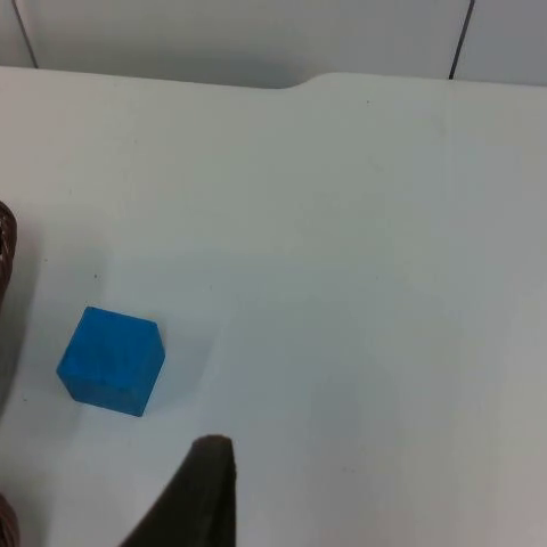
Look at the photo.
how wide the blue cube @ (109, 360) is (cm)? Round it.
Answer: Maybe 7 centimeters.
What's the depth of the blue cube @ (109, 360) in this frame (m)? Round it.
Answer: 0.44 meters from the camera.
